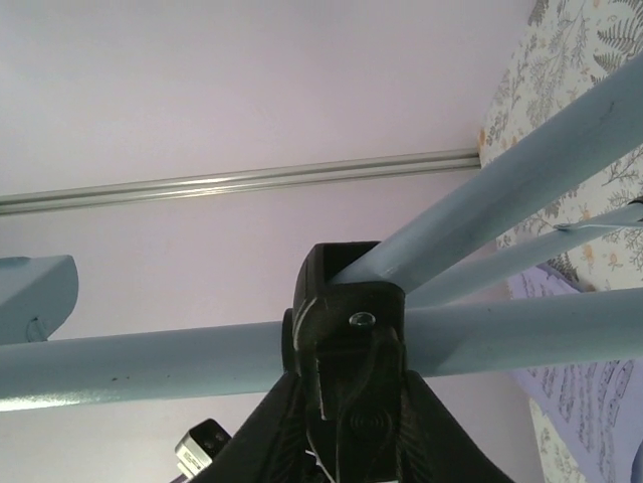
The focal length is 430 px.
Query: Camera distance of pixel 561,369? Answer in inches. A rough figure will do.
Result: 20 in
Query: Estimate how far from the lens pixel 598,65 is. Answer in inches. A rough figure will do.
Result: 15 in
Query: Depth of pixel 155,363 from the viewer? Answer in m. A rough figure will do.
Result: 0.11 m
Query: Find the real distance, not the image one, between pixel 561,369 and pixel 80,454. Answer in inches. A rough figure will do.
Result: 30 in
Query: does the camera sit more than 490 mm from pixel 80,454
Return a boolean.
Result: true
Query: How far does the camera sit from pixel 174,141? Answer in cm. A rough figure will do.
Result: 73 cm
